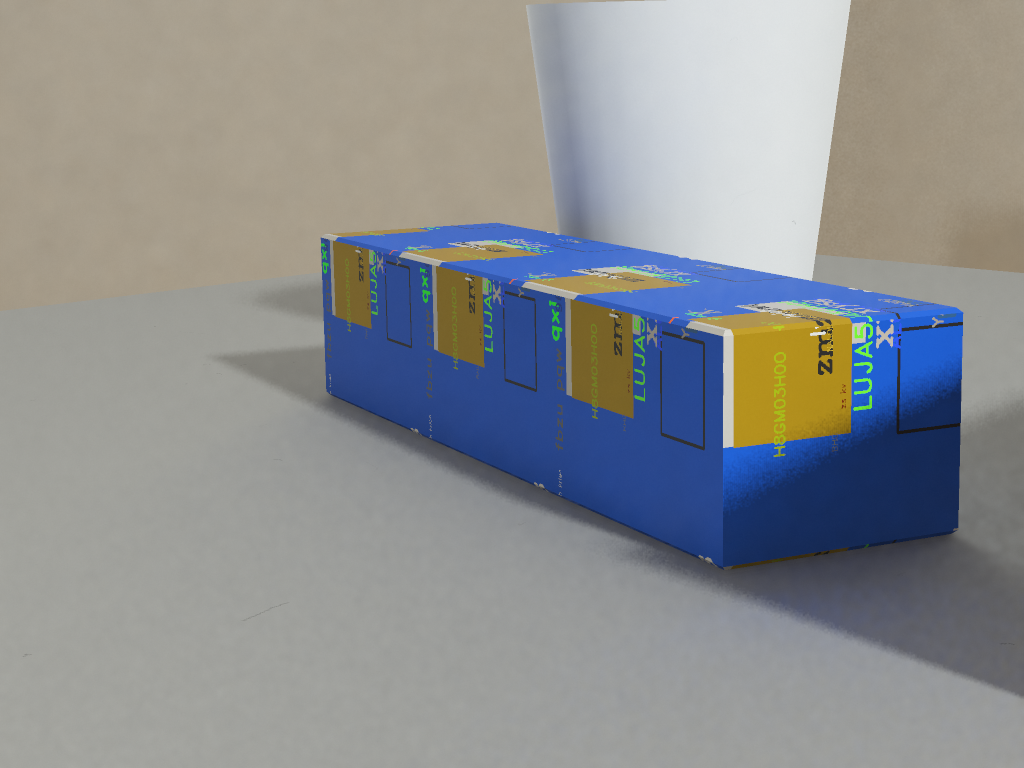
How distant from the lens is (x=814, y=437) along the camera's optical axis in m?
0.306

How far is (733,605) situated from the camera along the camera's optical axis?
285 millimetres

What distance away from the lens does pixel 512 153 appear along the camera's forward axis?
3082mm

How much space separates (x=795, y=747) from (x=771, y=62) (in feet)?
0.758

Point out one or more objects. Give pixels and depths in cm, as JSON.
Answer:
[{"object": "cup", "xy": [692, 124], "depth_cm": 42.9}]

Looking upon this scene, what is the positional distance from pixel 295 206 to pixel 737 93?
2.627 m

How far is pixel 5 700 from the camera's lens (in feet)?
0.820

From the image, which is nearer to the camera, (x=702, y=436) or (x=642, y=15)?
(x=702, y=436)

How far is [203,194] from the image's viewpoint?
2981mm

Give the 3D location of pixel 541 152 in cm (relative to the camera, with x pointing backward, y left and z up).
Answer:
(-309.3, -4.7, 36.9)

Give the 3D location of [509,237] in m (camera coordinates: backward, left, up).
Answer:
(-0.435, 0.001, 0.033)

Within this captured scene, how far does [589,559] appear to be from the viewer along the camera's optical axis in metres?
0.311

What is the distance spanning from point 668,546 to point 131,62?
2.722 m

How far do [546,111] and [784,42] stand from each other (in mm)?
59

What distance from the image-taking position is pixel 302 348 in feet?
1.723

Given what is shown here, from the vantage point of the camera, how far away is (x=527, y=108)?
3075mm

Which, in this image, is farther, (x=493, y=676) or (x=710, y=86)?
(x=710, y=86)

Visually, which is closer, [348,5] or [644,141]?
[644,141]
